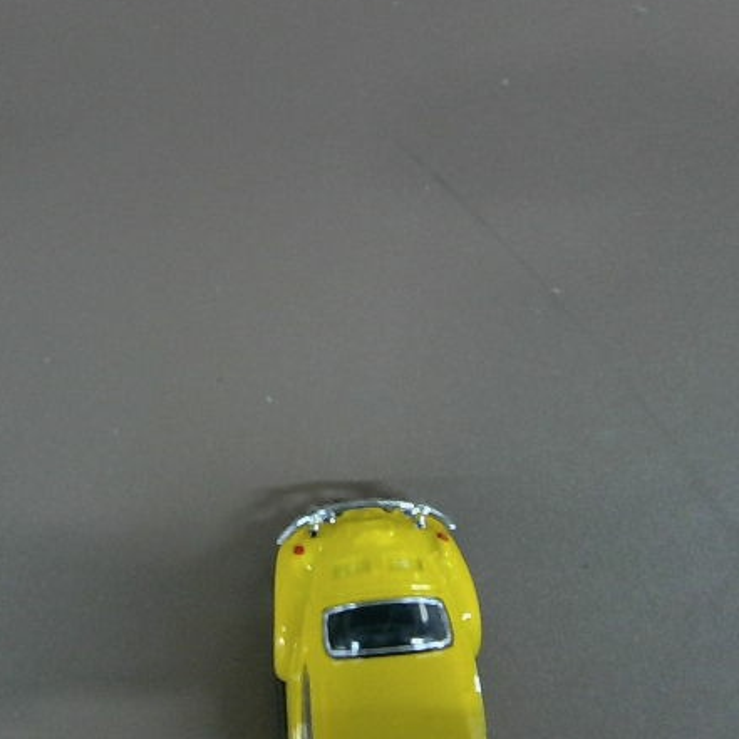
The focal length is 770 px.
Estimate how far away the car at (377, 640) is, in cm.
16.8
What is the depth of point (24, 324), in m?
0.19
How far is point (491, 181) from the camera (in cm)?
19.6
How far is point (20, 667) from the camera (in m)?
0.18
